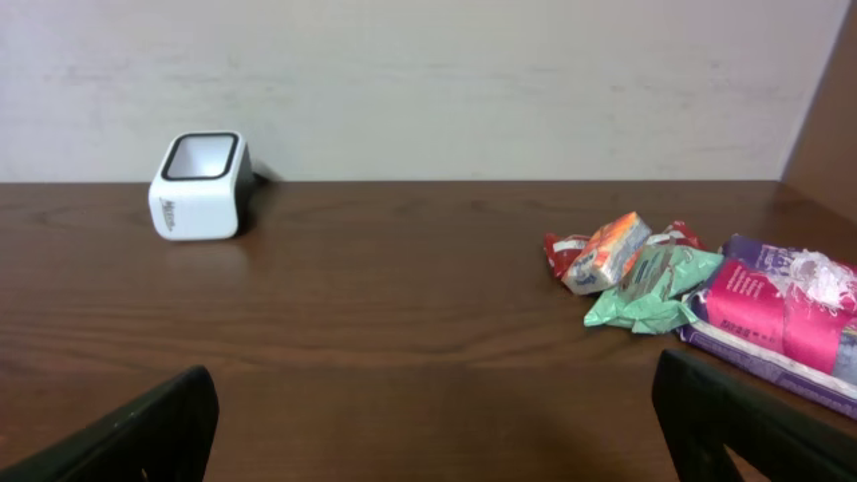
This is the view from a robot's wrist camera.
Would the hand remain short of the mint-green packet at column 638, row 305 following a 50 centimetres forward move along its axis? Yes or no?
No.
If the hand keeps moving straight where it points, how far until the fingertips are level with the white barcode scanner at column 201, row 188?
~35.3 centimetres.
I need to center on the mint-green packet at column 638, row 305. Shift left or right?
Right.
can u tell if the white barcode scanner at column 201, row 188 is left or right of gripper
Left.
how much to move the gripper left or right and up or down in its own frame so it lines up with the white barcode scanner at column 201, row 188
Left: 23.2 centimetres, down: 6.6 centimetres.
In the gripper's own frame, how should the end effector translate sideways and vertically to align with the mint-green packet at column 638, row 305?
Right: 16.5 centimetres, down: 11.6 centimetres.
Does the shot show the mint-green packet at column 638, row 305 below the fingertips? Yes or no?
No.
